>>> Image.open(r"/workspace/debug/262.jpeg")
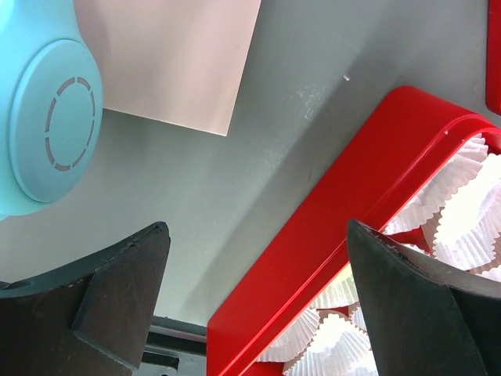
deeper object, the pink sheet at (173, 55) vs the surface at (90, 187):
The surface at (90, 187)
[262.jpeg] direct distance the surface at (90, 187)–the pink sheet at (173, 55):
3.9 inches
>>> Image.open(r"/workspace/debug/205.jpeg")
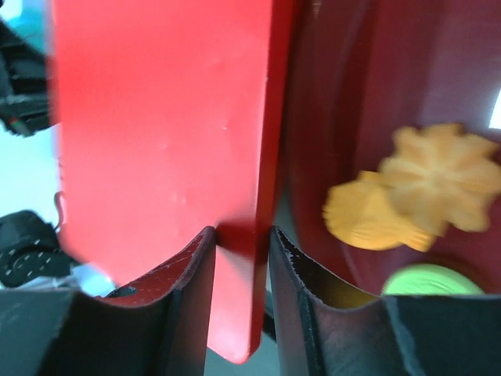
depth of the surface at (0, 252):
13.5 inches
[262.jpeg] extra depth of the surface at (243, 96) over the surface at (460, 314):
4.2 inches
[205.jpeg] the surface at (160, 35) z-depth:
5.9 inches
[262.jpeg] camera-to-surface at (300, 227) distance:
7.8 inches
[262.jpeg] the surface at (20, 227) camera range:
7.7 inches
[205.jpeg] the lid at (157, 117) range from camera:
6.4 inches
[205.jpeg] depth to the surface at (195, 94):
5.7 inches
